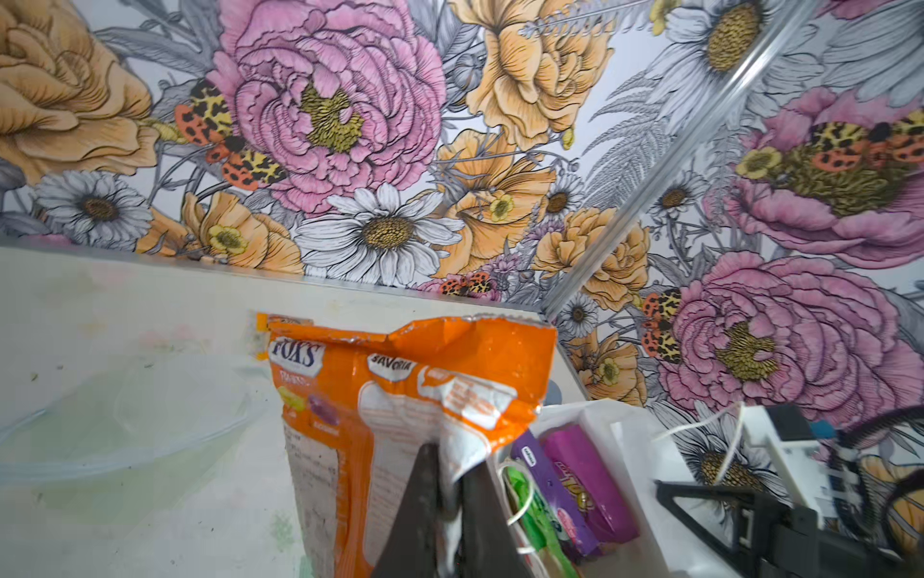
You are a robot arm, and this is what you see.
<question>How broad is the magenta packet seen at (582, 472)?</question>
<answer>4.9 cm.</answer>
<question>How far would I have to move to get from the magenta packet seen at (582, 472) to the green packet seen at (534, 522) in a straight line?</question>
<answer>8.7 cm.</answer>
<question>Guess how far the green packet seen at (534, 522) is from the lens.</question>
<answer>33.3 cm.</answer>
